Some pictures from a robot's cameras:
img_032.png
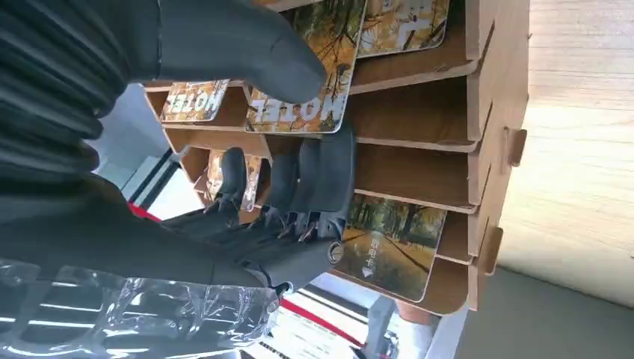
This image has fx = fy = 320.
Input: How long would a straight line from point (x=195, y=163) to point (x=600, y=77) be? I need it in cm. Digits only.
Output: 24.6
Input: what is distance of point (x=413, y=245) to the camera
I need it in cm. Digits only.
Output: 14.9
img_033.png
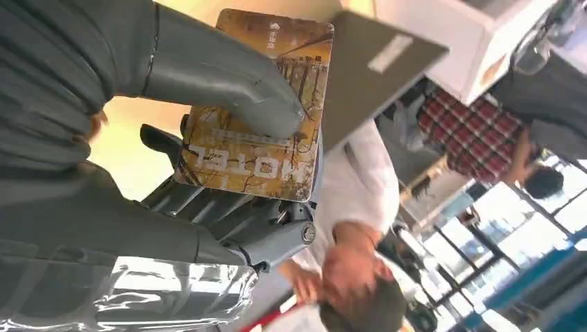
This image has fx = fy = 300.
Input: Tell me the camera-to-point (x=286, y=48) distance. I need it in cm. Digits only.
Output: 12.5
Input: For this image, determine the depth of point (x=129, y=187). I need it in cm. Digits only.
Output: 57.5
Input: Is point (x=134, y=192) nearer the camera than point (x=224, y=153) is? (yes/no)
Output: no
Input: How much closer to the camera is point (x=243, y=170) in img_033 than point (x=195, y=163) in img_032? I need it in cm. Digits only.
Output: 12.0
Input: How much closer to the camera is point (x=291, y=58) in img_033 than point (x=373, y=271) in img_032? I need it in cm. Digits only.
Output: 3.1
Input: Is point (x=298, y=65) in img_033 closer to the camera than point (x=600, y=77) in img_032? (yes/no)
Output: yes
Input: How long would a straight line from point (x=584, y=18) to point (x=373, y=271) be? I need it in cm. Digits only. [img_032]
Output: 14.5
